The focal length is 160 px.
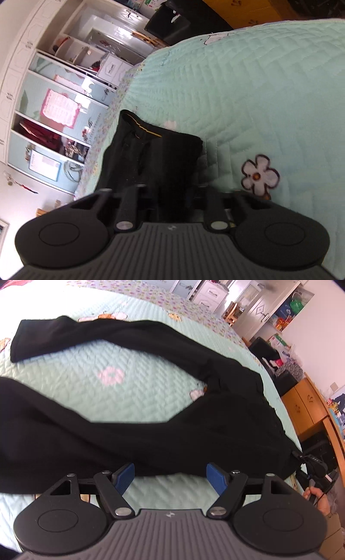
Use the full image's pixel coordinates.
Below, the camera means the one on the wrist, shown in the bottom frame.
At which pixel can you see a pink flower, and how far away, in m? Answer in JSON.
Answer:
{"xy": [111, 375], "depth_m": 0.270}

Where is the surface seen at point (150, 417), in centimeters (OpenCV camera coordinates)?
(-3.3, -1.5, 26.2)

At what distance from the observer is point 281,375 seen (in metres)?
1.07

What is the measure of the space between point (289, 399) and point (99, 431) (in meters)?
1.47

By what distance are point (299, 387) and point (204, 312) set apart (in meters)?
1.01

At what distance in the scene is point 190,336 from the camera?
539 mm

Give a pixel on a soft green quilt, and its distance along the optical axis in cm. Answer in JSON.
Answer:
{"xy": [129, 400], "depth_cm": 26.0}

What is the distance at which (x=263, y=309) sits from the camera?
174.1 centimetres

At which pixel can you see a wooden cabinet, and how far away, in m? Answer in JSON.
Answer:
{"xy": [306, 407], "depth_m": 0.940}

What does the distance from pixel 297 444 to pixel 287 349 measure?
5.745 ft

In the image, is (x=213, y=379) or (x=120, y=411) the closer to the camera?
(x=120, y=411)

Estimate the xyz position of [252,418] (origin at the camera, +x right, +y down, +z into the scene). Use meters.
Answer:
(0.209, -0.021, 0.368)

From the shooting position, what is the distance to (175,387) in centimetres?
33.3

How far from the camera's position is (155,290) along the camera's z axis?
2.792 ft

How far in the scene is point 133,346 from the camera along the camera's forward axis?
33.2cm

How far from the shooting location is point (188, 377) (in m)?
0.37

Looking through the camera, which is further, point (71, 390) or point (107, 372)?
point (107, 372)

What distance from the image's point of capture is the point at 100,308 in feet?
1.29

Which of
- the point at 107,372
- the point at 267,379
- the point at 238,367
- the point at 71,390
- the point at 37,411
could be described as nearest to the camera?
the point at 37,411

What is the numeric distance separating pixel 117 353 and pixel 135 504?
0.972 ft
